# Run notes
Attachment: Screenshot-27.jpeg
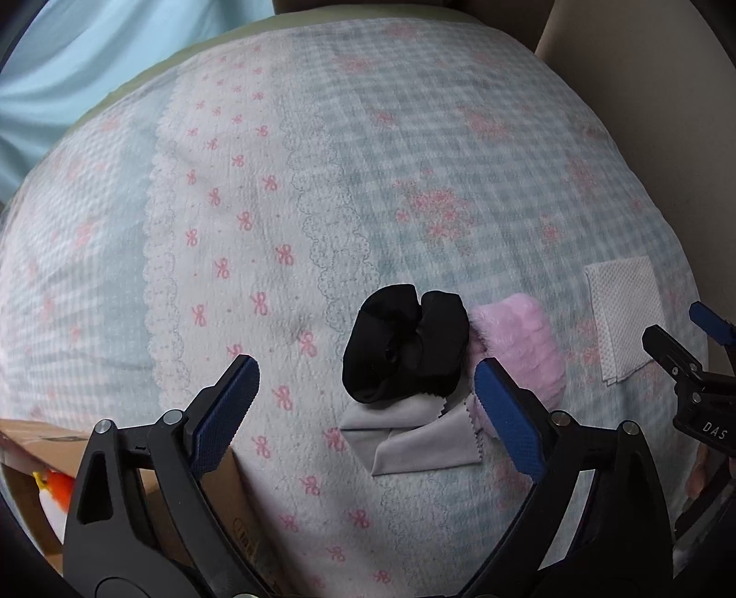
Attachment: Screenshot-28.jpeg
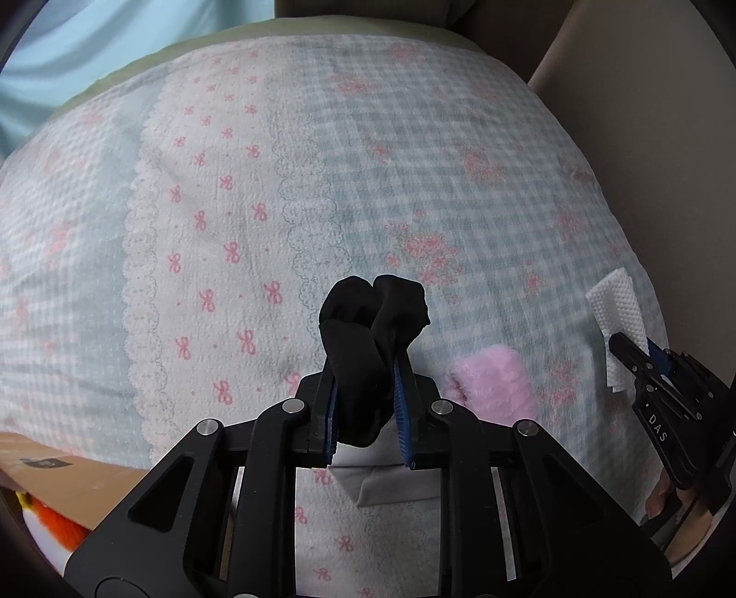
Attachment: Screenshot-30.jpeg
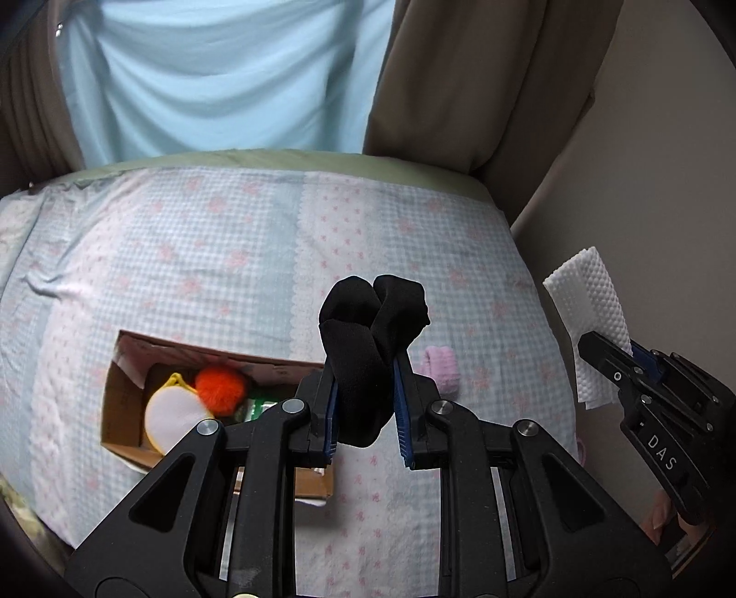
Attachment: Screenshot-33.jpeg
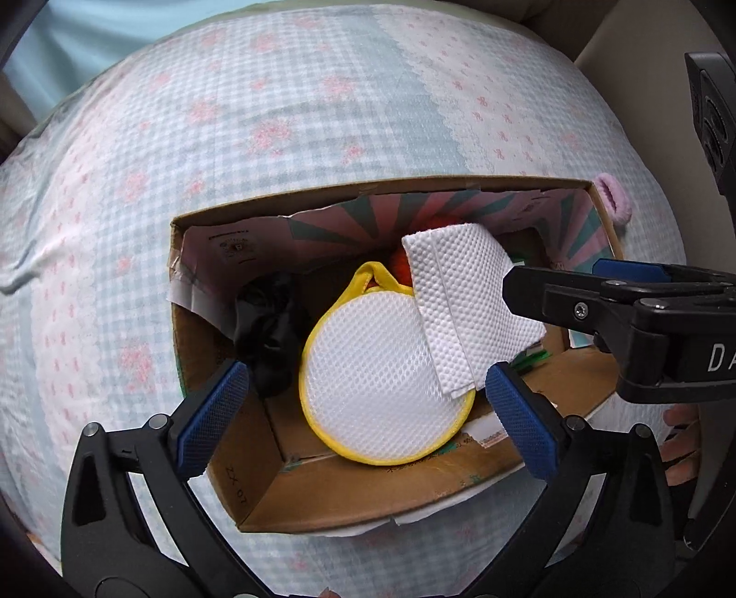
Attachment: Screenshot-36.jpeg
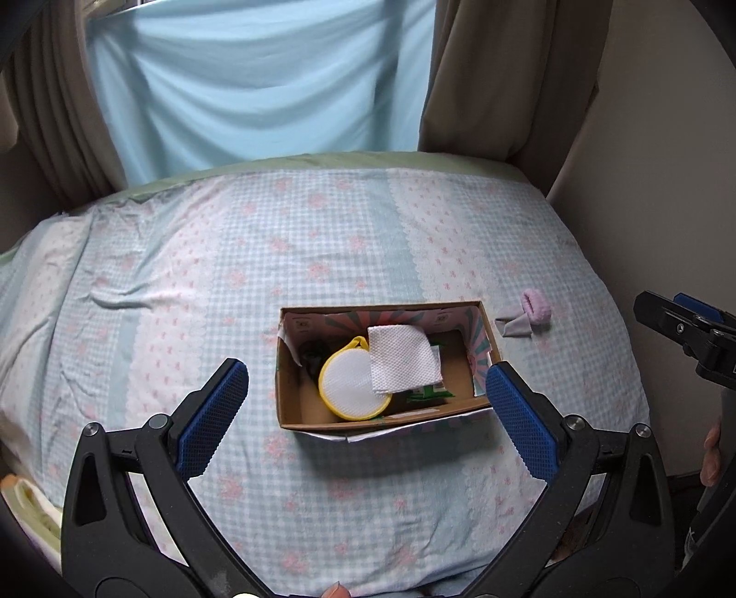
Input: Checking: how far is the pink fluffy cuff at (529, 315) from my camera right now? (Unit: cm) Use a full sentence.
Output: The pink fluffy cuff at (529, 315) sits 51.6 centimetres from the camera.
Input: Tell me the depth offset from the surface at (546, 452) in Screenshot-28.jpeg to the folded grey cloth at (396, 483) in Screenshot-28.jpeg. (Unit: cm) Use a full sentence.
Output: The folded grey cloth at (396, 483) in Screenshot-28.jpeg is more remote from the camera than the surface at (546, 452) in Screenshot-28.jpeg by 9.1 centimetres.
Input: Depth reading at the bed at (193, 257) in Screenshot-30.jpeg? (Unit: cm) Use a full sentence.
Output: The bed at (193, 257) in Screenshot-30.jpeg is at a depth of 47.7 centimetres.
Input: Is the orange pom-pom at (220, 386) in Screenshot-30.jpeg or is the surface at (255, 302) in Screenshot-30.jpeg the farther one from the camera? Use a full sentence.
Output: Of the orange pom-pom at (220, 386) in Screenshot-30.jpeg and the surface at (255, 302) in Screenshot-30.jpeg, the one sitting further away is the surface at (255, 302) in Screenshot-30.jpeg.
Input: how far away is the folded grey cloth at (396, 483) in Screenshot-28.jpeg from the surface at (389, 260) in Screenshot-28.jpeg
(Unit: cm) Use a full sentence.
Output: The Euclidean distance from the surface at (389, 260) in Screenshot-28.jpeg to the folded grey cloth at (396, 483) in Screenshot-28.jpeg measures 14.9 centimetres.
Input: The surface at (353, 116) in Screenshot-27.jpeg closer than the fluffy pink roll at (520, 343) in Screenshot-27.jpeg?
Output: No
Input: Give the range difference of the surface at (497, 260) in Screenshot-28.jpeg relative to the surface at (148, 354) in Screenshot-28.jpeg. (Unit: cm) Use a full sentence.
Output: The depth of the surface at (497, 260) in Screenshot-28.jpeg exceeds that of the surface at (148, 354) in Screenshot-28.jpeg by 5.9 centimetres.
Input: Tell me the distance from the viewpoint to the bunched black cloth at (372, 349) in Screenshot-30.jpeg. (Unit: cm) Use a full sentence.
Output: The bunched black cloth at (372, 349) in Screenshot-30.jpeg appears at a camera distance of 10.3 centimetres.
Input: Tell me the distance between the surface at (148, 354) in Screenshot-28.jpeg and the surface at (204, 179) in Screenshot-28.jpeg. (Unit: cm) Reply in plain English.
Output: Straight-line distance, the surface at (148, 354) in Screenshot-28.jpeg to the surface at (204, 179) in Screenshot-28.jpeg: 14.2 centimetres.
